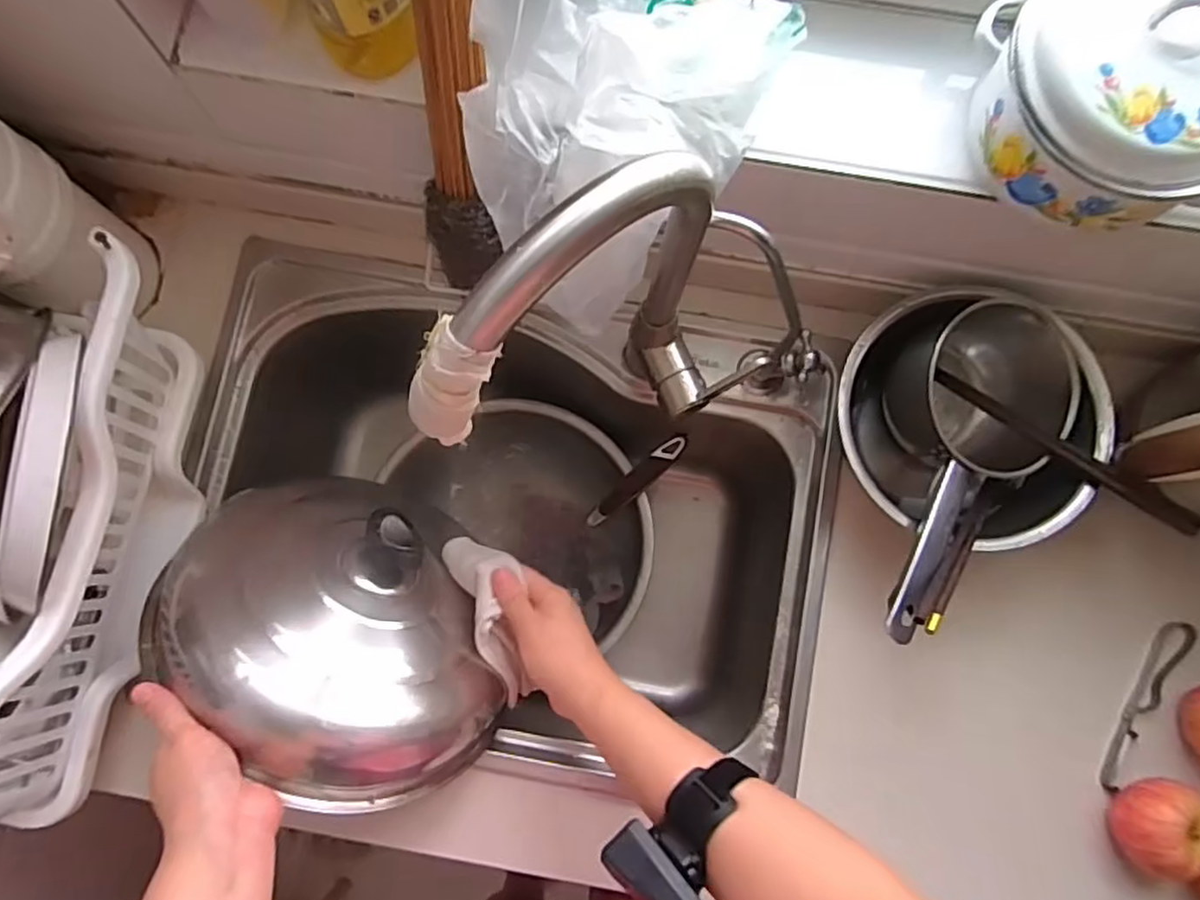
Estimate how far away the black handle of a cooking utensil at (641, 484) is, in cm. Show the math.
Opposite edges: (590, 527), (686, 434)
True size ~ 14.4 cm
Size in the image = sqrt((686 - 590)**2 + (527 - 434)**2) = 134 px
Focal length ~ 670 px
Distance = focal length * true size / size in the image = 670 * 14.4 / 134 = 72.0 cm
